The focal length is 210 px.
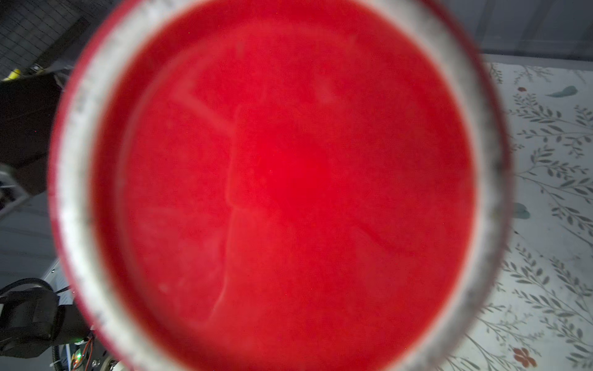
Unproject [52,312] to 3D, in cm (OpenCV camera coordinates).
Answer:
(-40.7, 21.6, 36.2)

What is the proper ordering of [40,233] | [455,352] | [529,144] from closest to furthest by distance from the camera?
[455,352] → [529,144] → [40,233]

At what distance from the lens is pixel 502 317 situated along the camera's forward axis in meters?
0.21

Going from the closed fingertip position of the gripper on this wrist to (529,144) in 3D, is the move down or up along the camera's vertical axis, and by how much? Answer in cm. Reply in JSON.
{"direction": "up", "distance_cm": 9.3}

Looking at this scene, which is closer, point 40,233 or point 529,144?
point 529,144

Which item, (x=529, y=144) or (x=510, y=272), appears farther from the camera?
(x=529, y=144)

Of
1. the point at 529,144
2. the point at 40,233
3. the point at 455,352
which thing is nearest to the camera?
the point at 455,352

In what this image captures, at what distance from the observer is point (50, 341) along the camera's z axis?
0.36 m

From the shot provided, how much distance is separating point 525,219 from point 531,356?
12.5 cm

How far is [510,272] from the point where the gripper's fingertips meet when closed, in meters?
0.27

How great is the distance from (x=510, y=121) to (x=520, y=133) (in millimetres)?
20

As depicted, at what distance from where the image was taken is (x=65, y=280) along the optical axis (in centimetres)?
55.0

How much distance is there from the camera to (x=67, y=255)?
71mm

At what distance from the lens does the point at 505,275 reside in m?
0.22

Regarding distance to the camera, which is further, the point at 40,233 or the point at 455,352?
the point at 40,233

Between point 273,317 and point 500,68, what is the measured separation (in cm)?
44.7

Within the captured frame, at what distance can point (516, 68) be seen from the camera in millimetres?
298

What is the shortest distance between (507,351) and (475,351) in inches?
1.01

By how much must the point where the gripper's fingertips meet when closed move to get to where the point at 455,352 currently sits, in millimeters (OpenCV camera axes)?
(175, 115, 119)

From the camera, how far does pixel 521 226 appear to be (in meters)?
0.23

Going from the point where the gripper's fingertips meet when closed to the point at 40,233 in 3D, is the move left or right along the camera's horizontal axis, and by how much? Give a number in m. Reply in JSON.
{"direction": "left", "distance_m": 0.666}

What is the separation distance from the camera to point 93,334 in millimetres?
406

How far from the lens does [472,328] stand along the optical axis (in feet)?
0.71

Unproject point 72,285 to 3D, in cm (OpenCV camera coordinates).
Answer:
(-7.4, 3.4, 7.2)

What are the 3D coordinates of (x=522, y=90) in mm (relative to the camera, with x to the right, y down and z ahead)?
(325, -116, 284)

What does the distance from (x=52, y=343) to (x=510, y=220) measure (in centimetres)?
71.8
